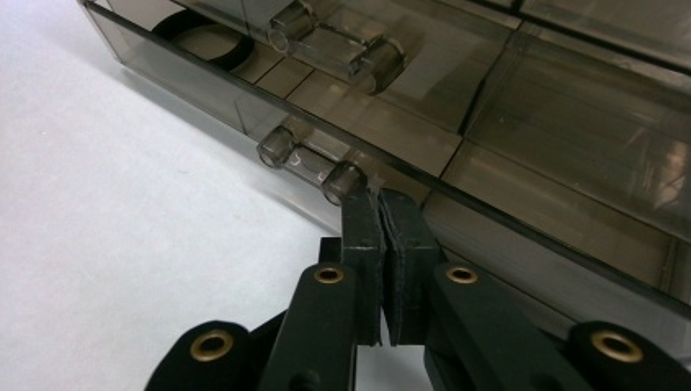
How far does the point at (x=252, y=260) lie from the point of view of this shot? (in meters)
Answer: 0.114m
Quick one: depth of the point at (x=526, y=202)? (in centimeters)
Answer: 11.3cm
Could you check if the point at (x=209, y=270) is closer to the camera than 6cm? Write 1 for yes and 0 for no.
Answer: 0
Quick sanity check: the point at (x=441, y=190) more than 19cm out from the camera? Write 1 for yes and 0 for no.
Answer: 0
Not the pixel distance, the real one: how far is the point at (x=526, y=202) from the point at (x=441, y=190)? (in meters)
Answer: 0.046m
